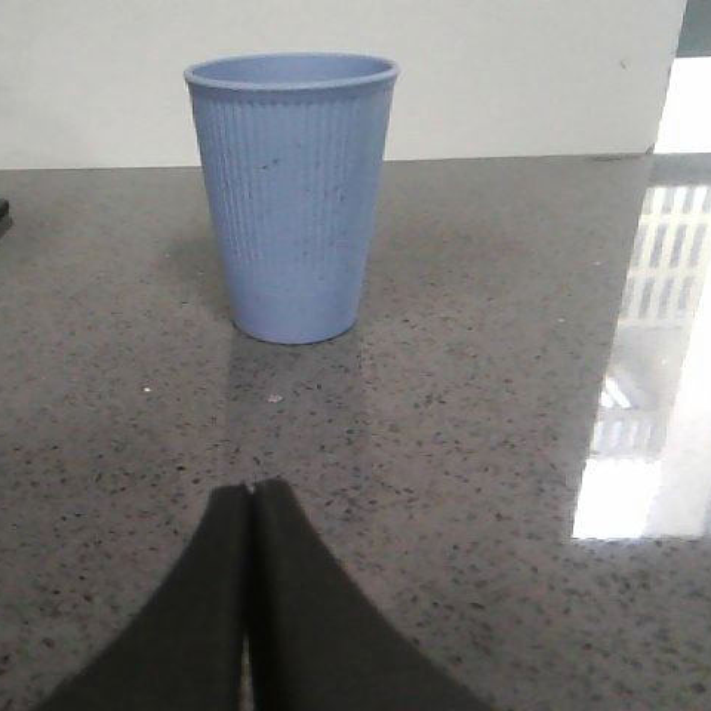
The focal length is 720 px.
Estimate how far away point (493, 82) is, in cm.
55.1
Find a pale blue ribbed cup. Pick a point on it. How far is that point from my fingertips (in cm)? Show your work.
Where the fingertips would meet: at (263, 537), depth ≈ 11.7 cm
Pale blue ribbed cup: at (291, 126), depth ≈ 25.0 cm
Forward = object depth - fingertip depth = 25.0 - 11.7 = 13.3 cm
Right of the fingertips ≈ 1.0 cm
Down from the fingertips ≈ -10.5 cm
Distance = √(forward² + right² + down²) = √(13.3² + 1.0² + (-10.5)²) = 17.0 cm
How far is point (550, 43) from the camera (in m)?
0.539
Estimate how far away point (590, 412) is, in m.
0.257
